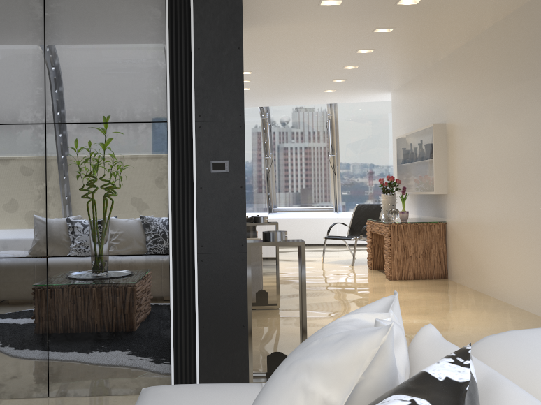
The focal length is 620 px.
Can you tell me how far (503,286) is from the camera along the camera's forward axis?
6.48m

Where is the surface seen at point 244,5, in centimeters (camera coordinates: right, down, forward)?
(-24, -182, 565)

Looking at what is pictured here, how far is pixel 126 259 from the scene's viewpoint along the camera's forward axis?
11.9 feet

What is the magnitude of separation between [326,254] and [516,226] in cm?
577

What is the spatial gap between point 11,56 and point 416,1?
3666mm

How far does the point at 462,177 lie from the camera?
7558mm

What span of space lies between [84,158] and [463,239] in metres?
5.30

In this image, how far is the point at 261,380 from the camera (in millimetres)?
3714

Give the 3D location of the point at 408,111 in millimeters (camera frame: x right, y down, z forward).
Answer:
(2189, -1448, 9828)

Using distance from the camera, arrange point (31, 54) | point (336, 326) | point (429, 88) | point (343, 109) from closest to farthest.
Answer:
point (336, 326)
point (31, 54)
point (429, 88)
point (343, 109)

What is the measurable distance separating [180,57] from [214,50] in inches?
8.0

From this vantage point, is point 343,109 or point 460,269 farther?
point 343,109

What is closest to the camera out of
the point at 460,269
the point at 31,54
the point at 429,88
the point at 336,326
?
the point at 336,326

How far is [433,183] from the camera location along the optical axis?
8161 millimetres

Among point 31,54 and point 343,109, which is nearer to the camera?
point 31,54

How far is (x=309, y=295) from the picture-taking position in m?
7.09

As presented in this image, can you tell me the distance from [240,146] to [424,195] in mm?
5988

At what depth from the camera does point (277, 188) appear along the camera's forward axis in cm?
1395

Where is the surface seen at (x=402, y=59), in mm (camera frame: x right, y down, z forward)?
(1732, -1889, 8121)

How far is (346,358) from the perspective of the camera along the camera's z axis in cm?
98

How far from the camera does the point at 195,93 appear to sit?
11.9 ft

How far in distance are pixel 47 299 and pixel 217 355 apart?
104 centimetres
